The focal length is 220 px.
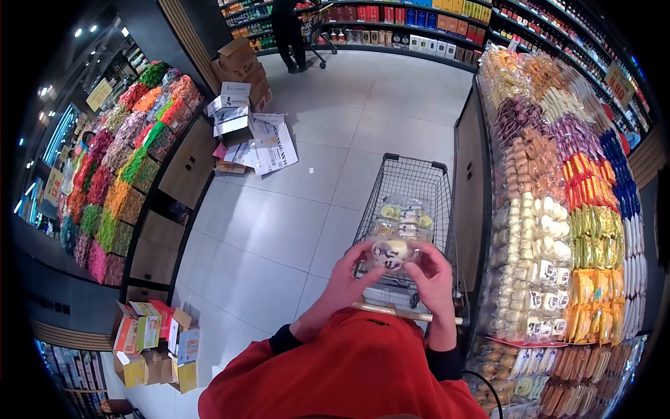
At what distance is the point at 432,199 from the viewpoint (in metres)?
1.25

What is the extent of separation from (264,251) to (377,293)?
1.01 m

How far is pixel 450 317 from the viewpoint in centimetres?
34.7

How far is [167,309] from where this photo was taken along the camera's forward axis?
56.93 inches

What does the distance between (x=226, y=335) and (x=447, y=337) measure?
1.88 m

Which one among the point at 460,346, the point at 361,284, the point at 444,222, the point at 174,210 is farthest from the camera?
the point at 174,210

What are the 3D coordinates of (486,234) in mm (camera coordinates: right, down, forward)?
(742, 83, 934)

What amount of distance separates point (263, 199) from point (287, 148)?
1.910 ft

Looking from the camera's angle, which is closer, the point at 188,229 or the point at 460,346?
the point at 460,346

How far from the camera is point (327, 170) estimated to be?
1996 millimetres

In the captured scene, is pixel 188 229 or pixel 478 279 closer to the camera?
pixel 478 279

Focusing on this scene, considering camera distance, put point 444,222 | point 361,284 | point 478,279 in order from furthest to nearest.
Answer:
point 444,222
point 478,279
point 361,284

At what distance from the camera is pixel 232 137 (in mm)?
1944

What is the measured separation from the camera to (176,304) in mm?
1618

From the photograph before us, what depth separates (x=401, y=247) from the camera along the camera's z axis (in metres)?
0.36

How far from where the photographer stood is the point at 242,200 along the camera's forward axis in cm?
194.5

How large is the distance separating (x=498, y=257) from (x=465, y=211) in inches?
23.46

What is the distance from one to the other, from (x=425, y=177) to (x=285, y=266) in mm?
1259

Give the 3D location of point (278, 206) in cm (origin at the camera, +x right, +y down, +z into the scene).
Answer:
(-58.6, -11.2, 189.8)

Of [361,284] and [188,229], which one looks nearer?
[361,284]

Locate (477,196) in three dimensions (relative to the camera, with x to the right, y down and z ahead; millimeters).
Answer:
(824, -134, 1132)

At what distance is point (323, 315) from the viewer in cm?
37.4

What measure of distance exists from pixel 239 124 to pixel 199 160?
58.6 cm
